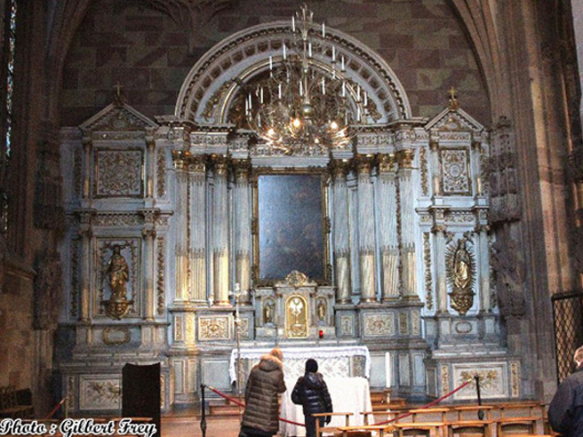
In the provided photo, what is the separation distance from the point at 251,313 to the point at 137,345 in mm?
2473

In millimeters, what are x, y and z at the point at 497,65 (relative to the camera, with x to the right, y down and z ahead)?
(4429, -3300, 17056)

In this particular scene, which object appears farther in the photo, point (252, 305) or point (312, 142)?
point (252, 305)

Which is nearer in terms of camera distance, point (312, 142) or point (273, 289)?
point (312, 142)

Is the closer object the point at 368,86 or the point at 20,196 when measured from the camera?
the point at 20,196

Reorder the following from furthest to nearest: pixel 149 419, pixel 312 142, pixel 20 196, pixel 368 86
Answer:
pixel 368 86 → pixel 20 196 → pixel 312 142 → pixel 149 419

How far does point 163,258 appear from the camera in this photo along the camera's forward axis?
54.7ft

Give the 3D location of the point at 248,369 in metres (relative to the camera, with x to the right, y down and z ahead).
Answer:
(-0.85, 2.99, 15.65)

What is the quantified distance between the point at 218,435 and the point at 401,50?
395 inches

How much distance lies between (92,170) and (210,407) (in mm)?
5664

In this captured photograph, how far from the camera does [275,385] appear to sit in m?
7.92

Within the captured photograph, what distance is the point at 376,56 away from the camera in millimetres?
17314

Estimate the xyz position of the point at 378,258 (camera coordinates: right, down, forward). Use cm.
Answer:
(189, 86, 1724)

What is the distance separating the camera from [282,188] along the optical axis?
17.8 m

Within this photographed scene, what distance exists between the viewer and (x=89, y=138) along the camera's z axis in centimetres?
1675

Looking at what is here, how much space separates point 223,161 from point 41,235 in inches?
161

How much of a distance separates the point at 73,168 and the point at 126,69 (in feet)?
8.16

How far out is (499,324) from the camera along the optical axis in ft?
55.2

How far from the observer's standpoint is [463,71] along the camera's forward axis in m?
18.0

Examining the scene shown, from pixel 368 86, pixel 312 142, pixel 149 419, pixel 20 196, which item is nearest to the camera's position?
pixel 149 419

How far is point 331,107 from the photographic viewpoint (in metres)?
12.4

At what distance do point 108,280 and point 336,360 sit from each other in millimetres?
5039

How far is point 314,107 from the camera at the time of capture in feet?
39.1
